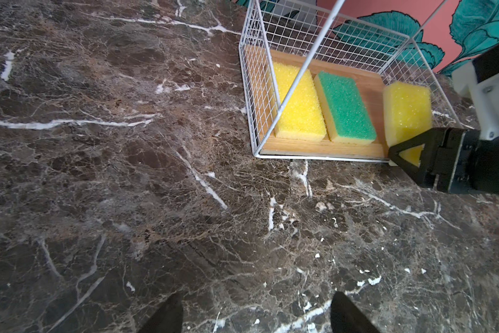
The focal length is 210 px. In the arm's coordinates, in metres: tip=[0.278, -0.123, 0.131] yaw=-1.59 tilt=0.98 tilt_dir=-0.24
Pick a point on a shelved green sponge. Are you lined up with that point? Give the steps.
Shelved green sponge: at (350, 127)
Where the gripper would land, going straight down: (212, 303)
Offset right in the picture ≈ 0.173 m
Offset up in the picture ≈ 0.208 m
Picture right, in the arm's axes = (cos(yaw), sin(yaw)) = (cos(-1.59), sin(-1.59)) = (-0.019, -1.000)
Picture up, in the arm's axes = (-sin(yaw), cos(yaw)) = (1.000, -0.019)
Move = offset right * picture right + offset up * picture up = 0.173 * (-0.019, -1.000) + 0.208 * (1.000, -0.019) = (0.205, -0.177) m
Goal = tip + move = (0.278, -0.123) + (0.205, -0.177) = (0.483, -0.300) m
Distance to move = sqrt(0.205^2 + (-0.177)^2) = 0.271 m
Lined up (within 0.02 m)? 0.271 >= 0.02, so no
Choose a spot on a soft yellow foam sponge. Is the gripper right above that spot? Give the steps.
Soft yellow foam sponge: at (300, 125)
Where the gripper would land, going straight down: (212, 303)
Offset right in the picture ≈ 0.091 m
Offset up in the picture ≈ 0.193 m
Picture right, in the arm's axes = (cos(yaw), sin(yaw)) = (cos(-1.59), sin(-1.59)) = (-0.019, -1.000)
Picture up, in the arm's axes = (-sin(yaw), cos(yaw)) = (1.000, -0.019)
Move = offset right * picture right + offset up * picture up = 0.091 * (-0.019, -1.000) + 0.193 * (1.000, -0.019) = (0.191, -0.095) m
Goal = tip + move = (0.278, -0.123) + (0.191, -0.095) = (0.469, -0.218) m
Distance to move = sqrt(0.191^2 + (-0.095)^2) = 0.213 m
Lined up (within 0.02 m)? 0.213 >= 0.02, so no
